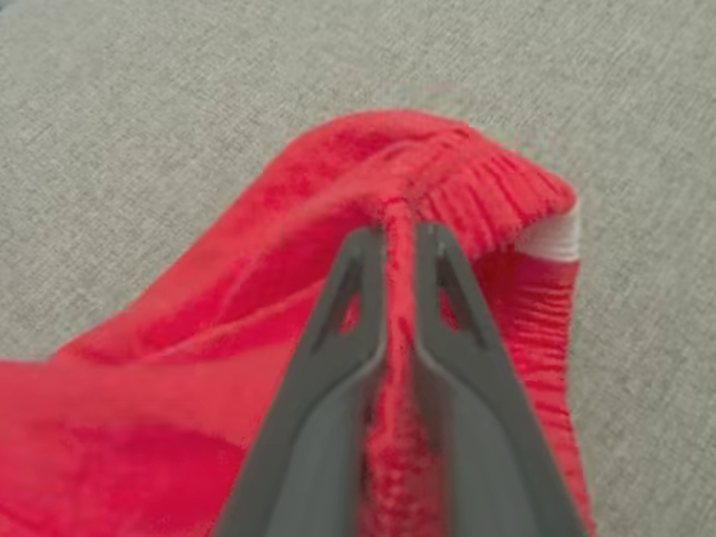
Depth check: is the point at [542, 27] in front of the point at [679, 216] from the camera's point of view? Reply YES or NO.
NO.

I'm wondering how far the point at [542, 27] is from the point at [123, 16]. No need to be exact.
159 millimeters.

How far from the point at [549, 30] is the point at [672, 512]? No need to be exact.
143 millimeters.

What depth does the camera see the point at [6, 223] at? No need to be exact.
218 millimeters.

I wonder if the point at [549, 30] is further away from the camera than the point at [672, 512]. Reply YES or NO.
YES.

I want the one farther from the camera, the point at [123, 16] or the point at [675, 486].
The point at [123, 16].

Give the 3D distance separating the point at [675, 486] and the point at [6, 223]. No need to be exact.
199 millimeters.

